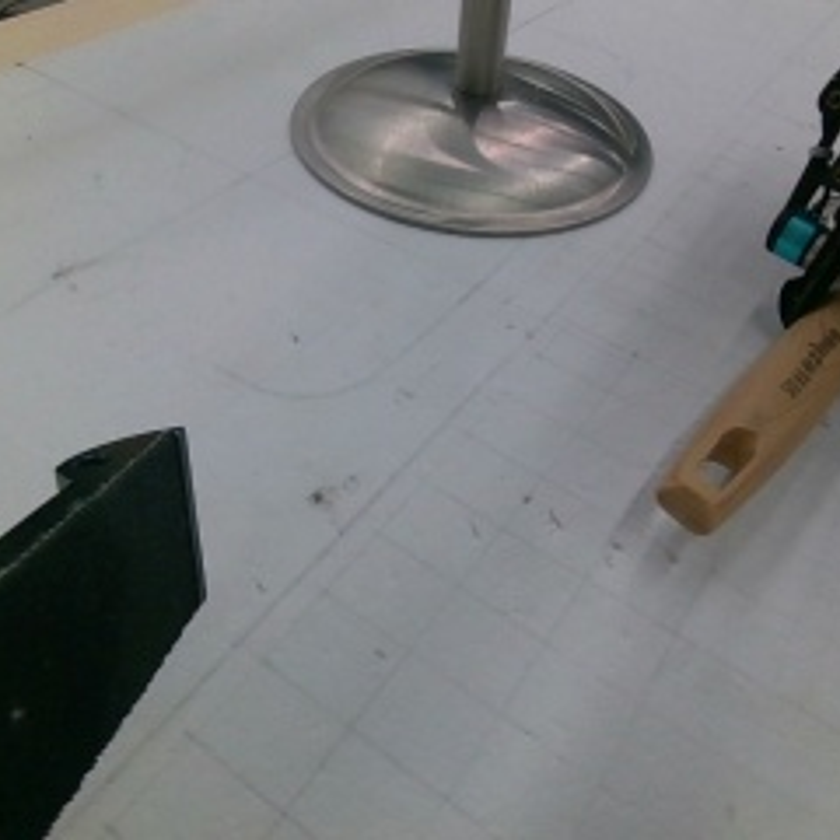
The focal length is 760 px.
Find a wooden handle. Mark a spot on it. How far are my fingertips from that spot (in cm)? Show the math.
Where the fingertips would meet: at (548, 470), depth ≈ 11.4 cm
Wooden handle: at (789, 386), depth ≈ 20.5 cm
Forward = object depth - fingertip depth = 20.5 - 11.4 = 9.1 cm
Right of the fingertips ≈ 7.3 cm
Down from the fingertips ≈ -1.6 cm
Straight-line distance = √(forward² + right² + down²) = √(9.1² + 7.3² + (-1.6)²) = 11.8 cm
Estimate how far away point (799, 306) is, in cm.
24.0
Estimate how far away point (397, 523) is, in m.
0.189
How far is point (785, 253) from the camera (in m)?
0.246
